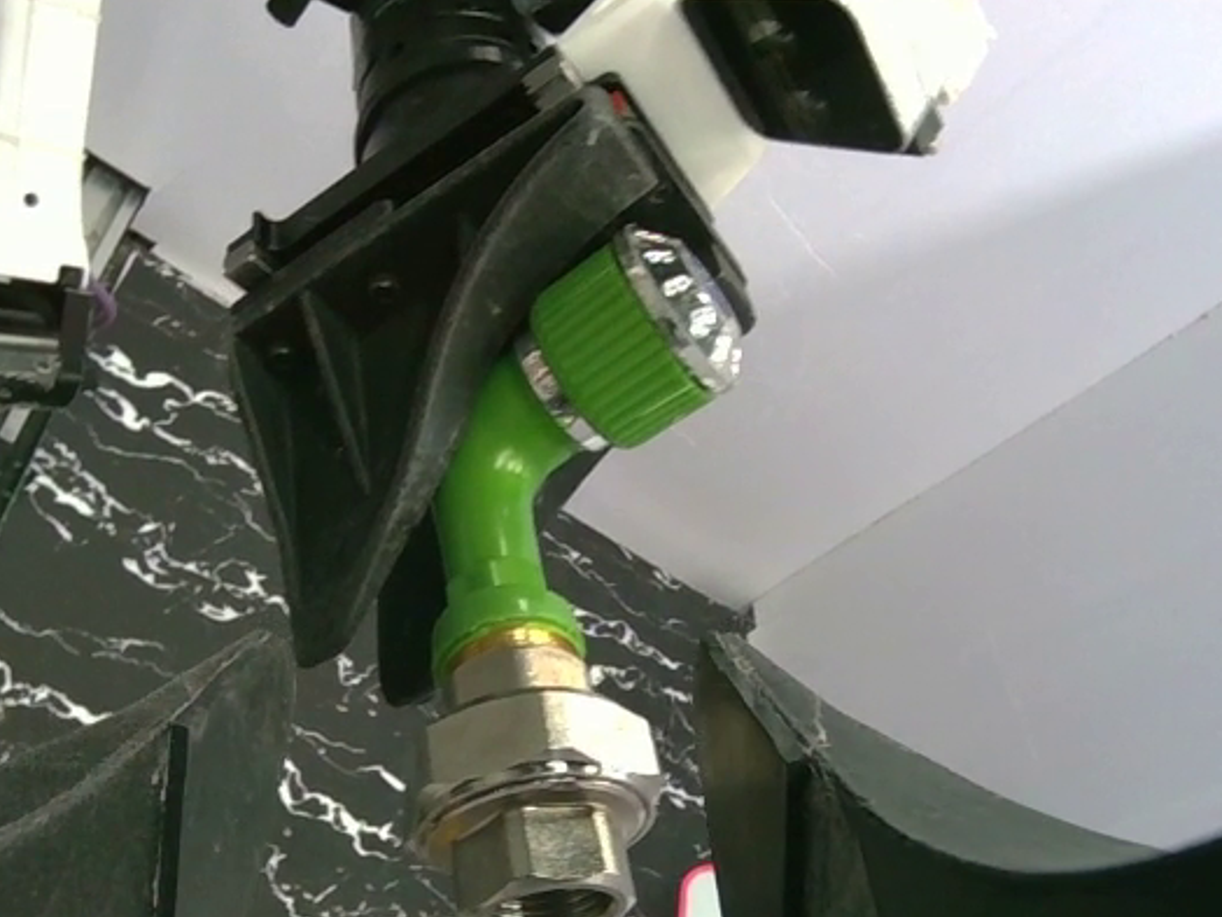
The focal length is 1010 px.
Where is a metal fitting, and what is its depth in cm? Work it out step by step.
Pixel: (542, 787)
Opposite edges: (426, 767), (651, 822)
Apparent span = sqrt((651 - 426)**2 + (822 - 767)**2) = 232 px
Physical span ~ 3.6 cm
Distance = focal length * physical span / apparent span = 1010 * 3.6 / 232 = 15.7 cm
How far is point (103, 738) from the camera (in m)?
0.100
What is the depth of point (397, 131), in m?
0.240
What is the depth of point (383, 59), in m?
0.258
